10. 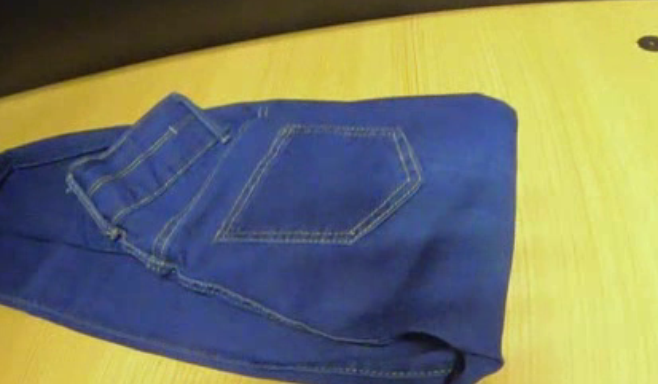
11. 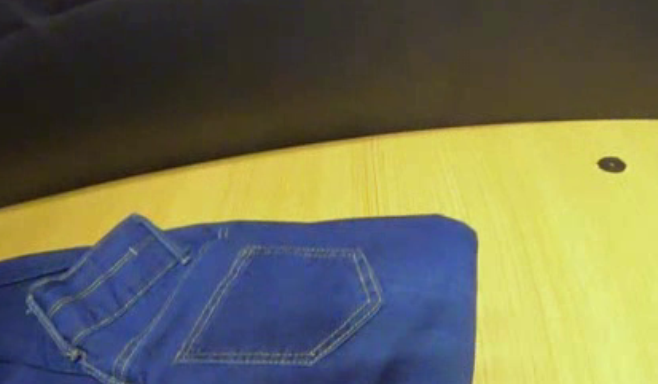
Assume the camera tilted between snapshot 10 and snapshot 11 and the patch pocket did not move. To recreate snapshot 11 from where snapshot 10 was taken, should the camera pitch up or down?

up

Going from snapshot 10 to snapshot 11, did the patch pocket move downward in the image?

yes

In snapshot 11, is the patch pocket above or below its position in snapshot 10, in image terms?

below

